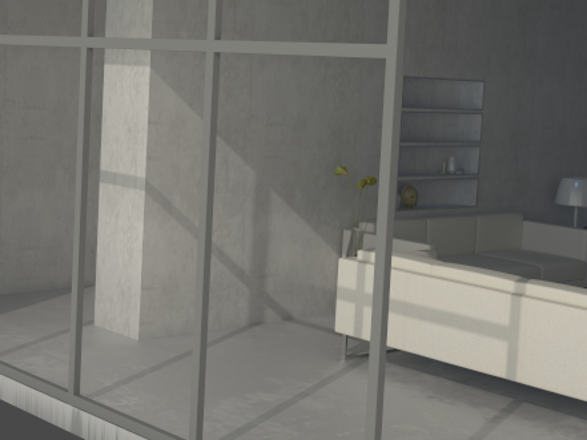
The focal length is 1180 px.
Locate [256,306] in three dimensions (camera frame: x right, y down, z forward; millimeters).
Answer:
(-242, 564, 7777)

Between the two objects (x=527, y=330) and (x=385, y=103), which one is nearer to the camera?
(x=385, y=103)

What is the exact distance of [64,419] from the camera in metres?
5.80

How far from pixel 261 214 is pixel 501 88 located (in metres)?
2.59

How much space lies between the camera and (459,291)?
6224 mm

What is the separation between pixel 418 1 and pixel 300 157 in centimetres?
156

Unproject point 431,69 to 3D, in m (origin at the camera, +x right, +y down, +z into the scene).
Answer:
(1.02, -1.11, 8.65)

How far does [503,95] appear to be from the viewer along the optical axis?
9.25 meters

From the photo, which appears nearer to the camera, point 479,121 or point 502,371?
point 502,371

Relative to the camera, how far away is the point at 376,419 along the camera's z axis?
13.9 ft

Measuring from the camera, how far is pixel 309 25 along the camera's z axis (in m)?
7.78

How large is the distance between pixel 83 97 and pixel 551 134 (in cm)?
522

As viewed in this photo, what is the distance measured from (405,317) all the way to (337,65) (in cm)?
219

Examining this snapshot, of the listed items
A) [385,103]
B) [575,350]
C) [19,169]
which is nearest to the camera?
[385,103]

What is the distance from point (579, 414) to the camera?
601cm

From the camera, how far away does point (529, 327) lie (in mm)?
5902

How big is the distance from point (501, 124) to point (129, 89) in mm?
3395

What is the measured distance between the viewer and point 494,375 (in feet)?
20.0

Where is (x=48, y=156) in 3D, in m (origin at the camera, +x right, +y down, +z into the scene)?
(-1.74, -0.46, 8.47)

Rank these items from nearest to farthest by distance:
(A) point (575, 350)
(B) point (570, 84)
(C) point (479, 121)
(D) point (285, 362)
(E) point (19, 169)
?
(A) point (575, 350) < (D) point (285, 362) < (E) point (19, 169) < (C) point (479, 121) < (B) point (570, 84)

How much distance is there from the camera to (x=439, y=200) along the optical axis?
9217 mm

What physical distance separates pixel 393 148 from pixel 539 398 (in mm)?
2641

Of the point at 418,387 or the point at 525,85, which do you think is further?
the point at 525,85
